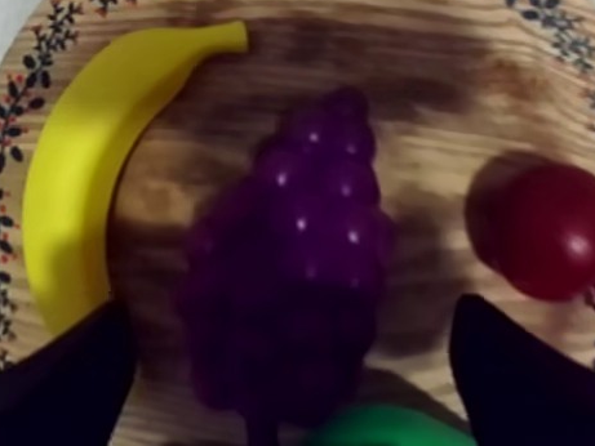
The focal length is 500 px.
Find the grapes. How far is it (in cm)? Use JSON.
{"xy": [291, 271], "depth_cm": 13.9}
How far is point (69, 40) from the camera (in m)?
0.18
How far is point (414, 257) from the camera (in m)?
0.18
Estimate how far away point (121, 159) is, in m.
0.17
